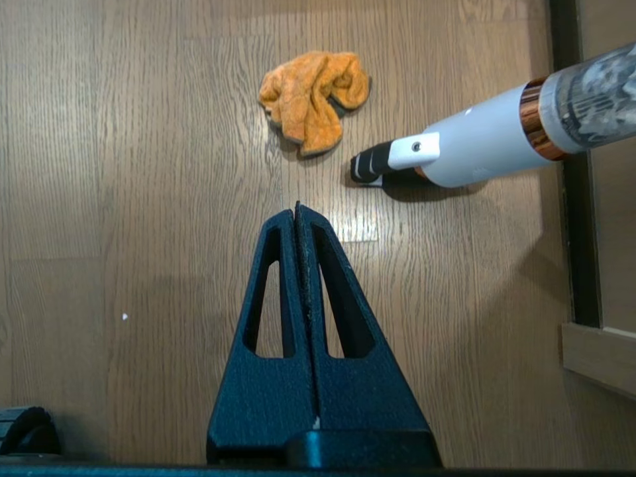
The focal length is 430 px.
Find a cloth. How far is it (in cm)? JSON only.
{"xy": [313, 99], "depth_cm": 53.4}
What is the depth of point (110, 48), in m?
0.592
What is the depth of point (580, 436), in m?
0.552
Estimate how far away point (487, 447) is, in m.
0.555
